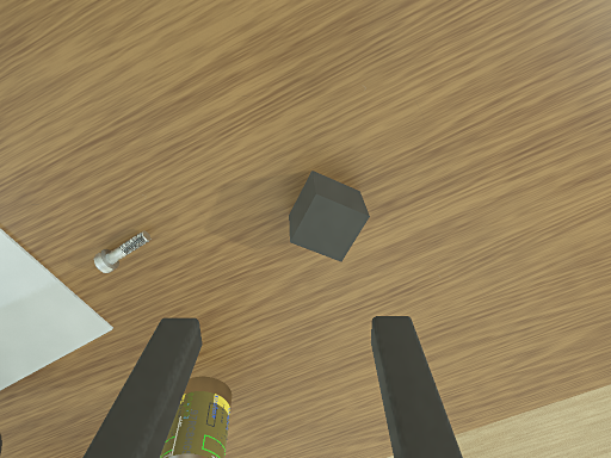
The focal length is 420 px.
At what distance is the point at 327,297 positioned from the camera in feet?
1.054

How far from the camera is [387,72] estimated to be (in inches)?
9.53

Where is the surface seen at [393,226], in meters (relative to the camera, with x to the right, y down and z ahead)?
(0.060, -0.002, 0.293)

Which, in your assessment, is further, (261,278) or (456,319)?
(456,319)

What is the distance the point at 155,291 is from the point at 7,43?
174 mm

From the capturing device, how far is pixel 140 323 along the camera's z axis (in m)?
0.325

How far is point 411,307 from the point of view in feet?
1.084

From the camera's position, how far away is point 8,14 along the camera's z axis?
0.716 ft

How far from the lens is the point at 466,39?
0.773 feet

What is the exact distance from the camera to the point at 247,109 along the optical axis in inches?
9.77

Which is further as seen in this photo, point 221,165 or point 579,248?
point 579,248

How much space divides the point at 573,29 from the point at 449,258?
15.7 centimetres

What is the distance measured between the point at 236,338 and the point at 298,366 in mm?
60

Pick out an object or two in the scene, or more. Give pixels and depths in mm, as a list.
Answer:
- cube (327, 217): 247 mm
- bolt (113, 257): 280 mm

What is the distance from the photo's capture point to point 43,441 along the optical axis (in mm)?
388

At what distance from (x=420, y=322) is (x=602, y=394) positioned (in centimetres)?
207.9

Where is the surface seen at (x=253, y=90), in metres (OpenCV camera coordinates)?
(-0.030, -0.080, 0.243)
